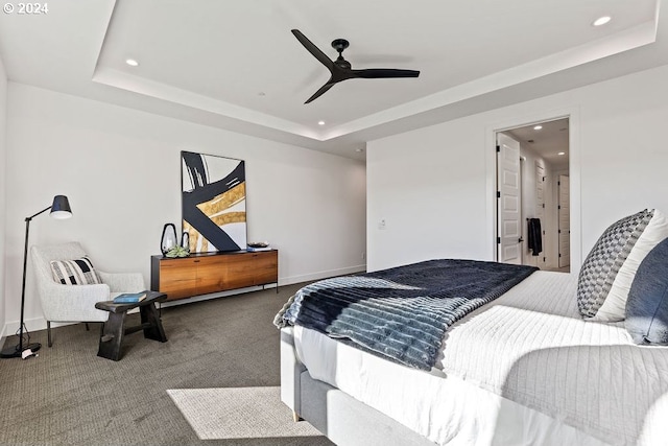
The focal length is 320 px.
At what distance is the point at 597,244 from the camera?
1.67 m

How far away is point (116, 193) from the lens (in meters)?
3.95

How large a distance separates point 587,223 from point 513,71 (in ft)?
5.96

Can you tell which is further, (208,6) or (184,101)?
(184,101)

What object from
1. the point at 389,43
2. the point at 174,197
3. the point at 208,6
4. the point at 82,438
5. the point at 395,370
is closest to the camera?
the point at 395,370

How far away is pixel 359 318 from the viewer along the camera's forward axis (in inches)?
56.1

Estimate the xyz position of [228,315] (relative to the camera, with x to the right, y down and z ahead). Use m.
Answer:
(-1.28, 1.12, 3.85)

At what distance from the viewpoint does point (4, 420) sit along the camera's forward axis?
1811mm

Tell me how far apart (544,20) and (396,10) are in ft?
4.03

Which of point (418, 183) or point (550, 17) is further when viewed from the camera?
point (418, 183)

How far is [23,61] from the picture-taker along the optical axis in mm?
2879

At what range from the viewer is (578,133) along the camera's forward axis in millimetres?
3512

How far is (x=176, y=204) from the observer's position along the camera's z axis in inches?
175

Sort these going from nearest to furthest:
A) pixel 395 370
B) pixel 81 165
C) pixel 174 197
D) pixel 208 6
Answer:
pixel 395 370
pixel 208 6
pixel 81 165
pixel 174 197

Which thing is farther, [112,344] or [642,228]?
[112,344]

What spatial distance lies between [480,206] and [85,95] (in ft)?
16.4

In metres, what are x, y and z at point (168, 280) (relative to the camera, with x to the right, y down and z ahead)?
(-2.02, 0.70, 3.88)

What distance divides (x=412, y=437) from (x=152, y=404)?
5.35ft

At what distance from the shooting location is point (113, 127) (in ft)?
12.9

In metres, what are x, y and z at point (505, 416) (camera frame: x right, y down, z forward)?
(0.55, 0.62, 1.02)

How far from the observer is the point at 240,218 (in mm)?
5027

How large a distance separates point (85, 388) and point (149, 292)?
1.02 metres

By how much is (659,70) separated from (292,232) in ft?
16.6
